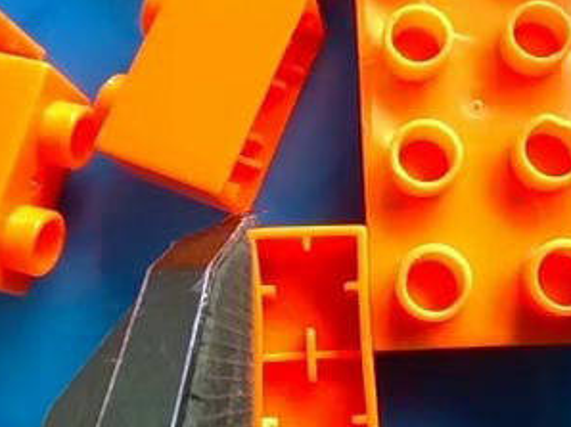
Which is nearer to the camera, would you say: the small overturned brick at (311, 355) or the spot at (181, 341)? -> That's the spot at (181, 341).
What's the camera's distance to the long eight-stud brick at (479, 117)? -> Estimated at 10 centimetres.
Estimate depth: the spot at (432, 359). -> I'd say 10 centimetres.
